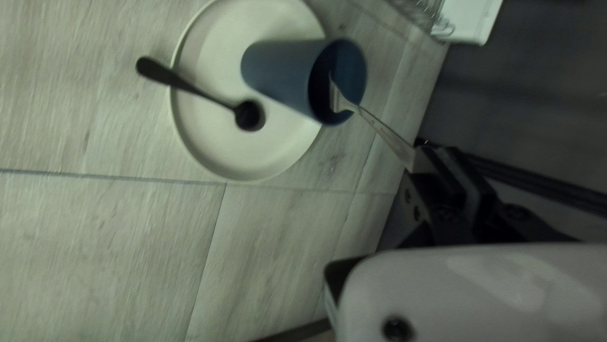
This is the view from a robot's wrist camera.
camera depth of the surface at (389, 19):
23 inches.
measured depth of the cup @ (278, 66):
15 inches.
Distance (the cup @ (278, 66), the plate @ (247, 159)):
6 inches.
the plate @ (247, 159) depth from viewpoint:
19 inches.
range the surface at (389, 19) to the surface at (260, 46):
11 inches.
